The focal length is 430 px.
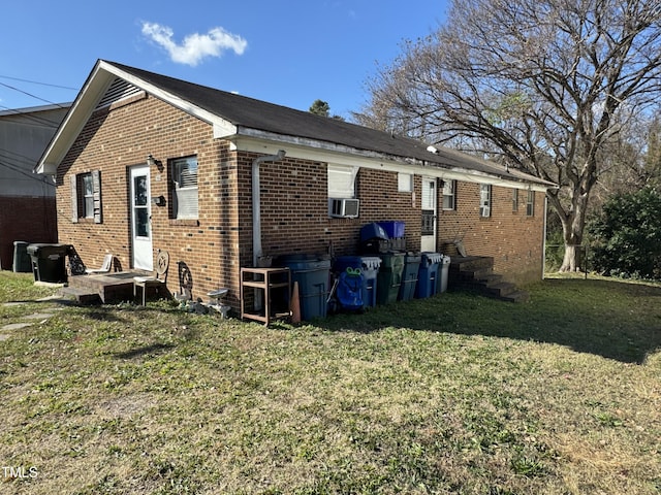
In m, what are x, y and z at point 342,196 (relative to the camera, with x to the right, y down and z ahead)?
(0.23, -1.01, 8.58)

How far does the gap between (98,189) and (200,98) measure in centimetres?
389

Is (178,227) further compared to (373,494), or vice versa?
(178,227)

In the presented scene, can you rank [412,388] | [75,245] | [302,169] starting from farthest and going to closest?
[75,245] → [302,169] → [412,388]

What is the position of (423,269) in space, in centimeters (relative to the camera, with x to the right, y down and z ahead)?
(202, 48, 939)

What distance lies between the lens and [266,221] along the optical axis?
7.14 m

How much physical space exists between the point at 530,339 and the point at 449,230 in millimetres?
5311

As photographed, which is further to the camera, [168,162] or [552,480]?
[168,162]

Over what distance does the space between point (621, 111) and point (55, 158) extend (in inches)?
761

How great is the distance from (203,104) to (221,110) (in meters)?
0.32

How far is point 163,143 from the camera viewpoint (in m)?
8.05

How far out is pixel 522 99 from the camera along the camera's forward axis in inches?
649

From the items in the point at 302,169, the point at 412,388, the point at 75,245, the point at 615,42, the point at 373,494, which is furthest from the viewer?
the point at 615,42

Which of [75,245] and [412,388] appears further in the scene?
[75,245]

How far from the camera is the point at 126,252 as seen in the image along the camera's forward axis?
9.34m

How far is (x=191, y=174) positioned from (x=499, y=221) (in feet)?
32.5

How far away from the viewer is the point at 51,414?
3744mm

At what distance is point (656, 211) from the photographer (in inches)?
687

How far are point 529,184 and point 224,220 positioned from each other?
39.6ft

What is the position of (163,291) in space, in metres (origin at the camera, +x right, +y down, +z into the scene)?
(-3.17, 0.83, 8.26)

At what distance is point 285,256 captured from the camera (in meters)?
7.16

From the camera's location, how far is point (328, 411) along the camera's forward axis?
382 centimetres

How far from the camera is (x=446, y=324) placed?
741cm
